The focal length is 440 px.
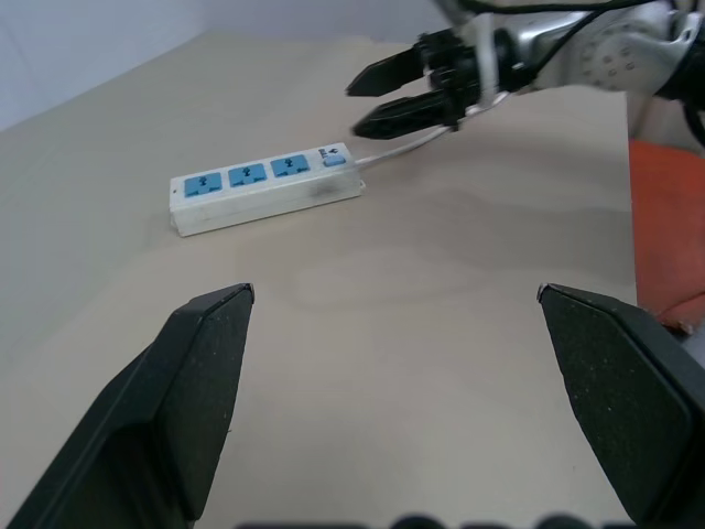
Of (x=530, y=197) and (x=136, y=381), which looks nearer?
(x=136, y=381)

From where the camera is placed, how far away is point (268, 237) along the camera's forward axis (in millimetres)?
382

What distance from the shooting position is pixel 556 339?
9.7 centimetres

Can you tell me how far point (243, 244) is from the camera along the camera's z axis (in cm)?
37.8

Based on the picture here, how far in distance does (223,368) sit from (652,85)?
0.378 metres

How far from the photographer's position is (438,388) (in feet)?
0.868

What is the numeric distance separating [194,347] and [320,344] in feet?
0.747

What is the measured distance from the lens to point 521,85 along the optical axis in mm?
340

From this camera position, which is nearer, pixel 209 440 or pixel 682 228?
pixel 209 440

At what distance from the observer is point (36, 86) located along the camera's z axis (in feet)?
2.055

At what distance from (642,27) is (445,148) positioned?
0.651ft

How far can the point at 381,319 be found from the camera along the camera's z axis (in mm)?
307

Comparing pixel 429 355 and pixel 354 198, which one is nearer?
pixel 429 355

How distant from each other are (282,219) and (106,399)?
0.345 meters

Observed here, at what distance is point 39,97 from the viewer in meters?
0.633

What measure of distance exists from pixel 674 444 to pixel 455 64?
32.2 cm

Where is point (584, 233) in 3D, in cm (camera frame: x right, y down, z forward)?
(19.1, -2.8, 35.8)

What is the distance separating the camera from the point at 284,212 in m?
0.403

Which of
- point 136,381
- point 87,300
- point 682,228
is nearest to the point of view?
point 136,381

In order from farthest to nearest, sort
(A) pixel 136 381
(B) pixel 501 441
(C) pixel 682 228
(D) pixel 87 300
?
(C) pixel 682 228 > (D) pixel 87 300 > (B) pixel 501 441 > (A) pixel 136 381

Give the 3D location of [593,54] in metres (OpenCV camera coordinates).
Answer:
(0.178, -0.157, 0.318)

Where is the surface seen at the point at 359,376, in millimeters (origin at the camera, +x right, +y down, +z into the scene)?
(4, 69, 274)

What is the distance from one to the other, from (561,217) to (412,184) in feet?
0.448
